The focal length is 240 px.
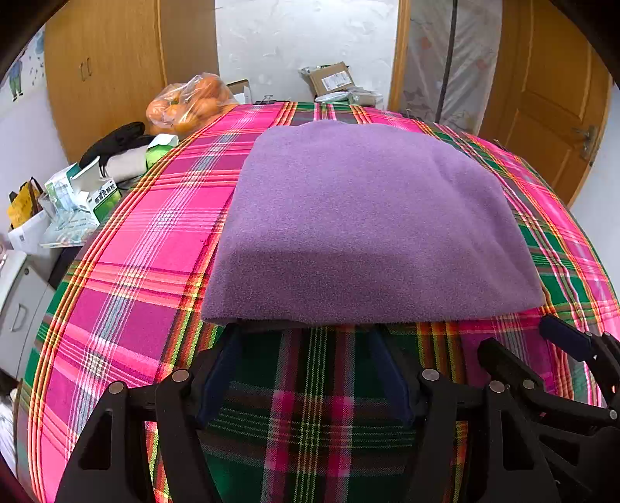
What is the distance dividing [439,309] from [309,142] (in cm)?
15.7

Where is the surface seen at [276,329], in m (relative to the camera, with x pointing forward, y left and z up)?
(0.124, 0.018, -0.034)

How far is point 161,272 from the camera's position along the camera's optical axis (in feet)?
0.486

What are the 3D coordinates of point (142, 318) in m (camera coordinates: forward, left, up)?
(0.126, 0.109, -0.034)

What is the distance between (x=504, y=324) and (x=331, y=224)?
0.141 metres

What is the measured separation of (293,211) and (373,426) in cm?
11.7

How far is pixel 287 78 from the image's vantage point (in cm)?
99.8

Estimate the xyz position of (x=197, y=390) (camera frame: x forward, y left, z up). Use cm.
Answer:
(6.6, 3.7, -4.2)

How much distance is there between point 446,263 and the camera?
0.115 meters

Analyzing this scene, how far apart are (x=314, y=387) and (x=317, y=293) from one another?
0.156 feet

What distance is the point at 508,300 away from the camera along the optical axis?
107 millimetres

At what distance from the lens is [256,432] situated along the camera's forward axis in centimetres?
9.2

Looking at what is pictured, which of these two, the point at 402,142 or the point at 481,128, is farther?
the point at 481,128

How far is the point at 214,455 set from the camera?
82 millimetres

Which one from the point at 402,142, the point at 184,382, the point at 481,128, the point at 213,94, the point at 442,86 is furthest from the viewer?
the point at 481,128

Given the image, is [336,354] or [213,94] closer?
[336,354]

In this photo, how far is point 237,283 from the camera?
0.104 m

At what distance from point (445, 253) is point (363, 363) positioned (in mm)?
75

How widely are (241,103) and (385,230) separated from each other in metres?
1.270

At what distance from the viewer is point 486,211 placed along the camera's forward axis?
0.144m

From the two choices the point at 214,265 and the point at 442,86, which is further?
the point at 442,86

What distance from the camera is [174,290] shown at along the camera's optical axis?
14.0cm

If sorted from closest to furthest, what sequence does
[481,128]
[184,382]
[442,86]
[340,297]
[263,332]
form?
[184,382] < [340,297] < [263,332] < [442,86] < [481,128]
